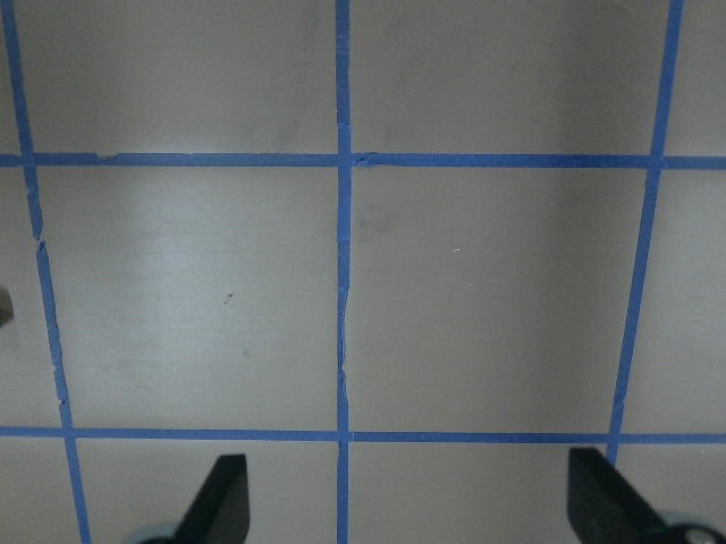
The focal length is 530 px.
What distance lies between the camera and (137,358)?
44.9 cm

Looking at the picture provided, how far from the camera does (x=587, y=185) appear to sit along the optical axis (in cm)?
40.8

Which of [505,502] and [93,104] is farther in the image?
[505,502]

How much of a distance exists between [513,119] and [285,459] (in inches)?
13.63

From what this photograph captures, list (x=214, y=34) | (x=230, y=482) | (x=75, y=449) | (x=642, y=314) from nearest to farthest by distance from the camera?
(x=230, y=482), (x=214, y=34), (x=642, y=314), (x=75, y=449)

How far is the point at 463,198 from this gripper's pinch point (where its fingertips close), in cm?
28.4

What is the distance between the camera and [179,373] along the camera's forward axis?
45.2 cm

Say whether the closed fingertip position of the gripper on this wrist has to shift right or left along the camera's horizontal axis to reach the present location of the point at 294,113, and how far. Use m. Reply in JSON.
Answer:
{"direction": "left", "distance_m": 0.065}

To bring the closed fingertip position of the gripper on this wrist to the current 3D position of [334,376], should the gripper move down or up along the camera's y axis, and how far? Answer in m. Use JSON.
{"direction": "down", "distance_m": 0.031}

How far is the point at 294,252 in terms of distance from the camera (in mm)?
424

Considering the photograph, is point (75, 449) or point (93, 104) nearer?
point (93, 104)

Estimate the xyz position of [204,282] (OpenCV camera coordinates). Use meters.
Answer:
(-0.131, 0.007, 0.431)

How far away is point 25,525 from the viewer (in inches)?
19.47

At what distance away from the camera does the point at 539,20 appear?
0.377 m

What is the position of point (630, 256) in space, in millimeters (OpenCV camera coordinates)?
(213, -14, 422)

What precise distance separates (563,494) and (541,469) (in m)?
0.034

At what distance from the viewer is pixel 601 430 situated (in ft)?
1.520

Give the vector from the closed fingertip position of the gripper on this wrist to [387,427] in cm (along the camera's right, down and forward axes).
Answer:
(0.8, 7.8, 30.4)

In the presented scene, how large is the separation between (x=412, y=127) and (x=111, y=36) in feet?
0.751

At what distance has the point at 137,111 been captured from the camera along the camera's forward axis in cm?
39.6

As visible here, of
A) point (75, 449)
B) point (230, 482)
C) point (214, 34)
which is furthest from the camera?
point (75, 449)

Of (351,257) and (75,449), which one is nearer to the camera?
(351,257)

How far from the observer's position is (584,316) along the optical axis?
1.430ft

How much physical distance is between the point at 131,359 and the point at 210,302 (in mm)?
89

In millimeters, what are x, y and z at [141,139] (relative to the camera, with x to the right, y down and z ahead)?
(-170, -102, 401)

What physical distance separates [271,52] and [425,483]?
385 millimetres

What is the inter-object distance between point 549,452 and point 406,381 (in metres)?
0.146
